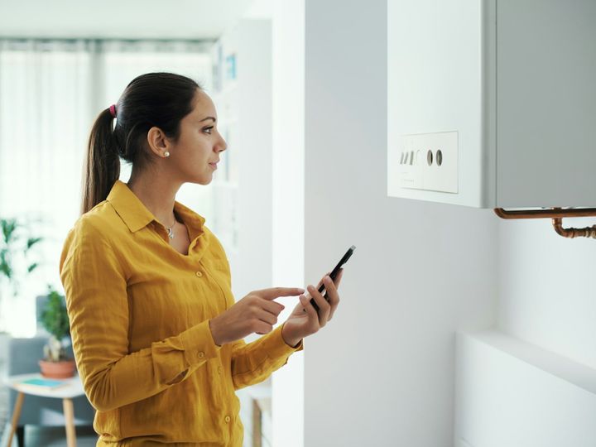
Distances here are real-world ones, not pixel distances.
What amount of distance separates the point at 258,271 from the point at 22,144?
106 inches

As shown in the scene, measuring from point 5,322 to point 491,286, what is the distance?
4.50 m

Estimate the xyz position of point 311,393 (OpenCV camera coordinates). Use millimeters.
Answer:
(40, 503, 2021)

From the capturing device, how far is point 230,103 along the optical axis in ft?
14.2

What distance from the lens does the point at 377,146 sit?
2.03 meters

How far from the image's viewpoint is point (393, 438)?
209cm

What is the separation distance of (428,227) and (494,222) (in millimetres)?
211

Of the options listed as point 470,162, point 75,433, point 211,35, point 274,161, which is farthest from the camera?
point 211,35

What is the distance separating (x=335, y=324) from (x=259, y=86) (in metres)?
2.12

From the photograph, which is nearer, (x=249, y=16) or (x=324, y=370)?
(x=324, y=370)

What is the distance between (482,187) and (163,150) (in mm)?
621

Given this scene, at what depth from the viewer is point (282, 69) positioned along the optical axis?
221 cm

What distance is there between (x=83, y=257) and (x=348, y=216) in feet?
3.25

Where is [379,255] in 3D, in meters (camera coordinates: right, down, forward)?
(0.24, 0.09, 2.03)

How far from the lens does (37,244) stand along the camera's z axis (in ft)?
17.8

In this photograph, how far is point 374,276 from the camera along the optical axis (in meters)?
2.04

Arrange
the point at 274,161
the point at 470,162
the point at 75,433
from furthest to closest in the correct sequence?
1. the point at 75,433
2. the point at 274,161
3. the point at 470,162

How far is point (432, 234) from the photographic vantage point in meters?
2.06

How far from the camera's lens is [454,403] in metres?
2.12

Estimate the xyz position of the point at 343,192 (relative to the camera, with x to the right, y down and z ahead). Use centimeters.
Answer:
(13, -9, 201)

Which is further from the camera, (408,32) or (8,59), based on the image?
(8,59)

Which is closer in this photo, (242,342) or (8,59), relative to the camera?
(242,342)

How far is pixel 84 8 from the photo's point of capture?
4320mm
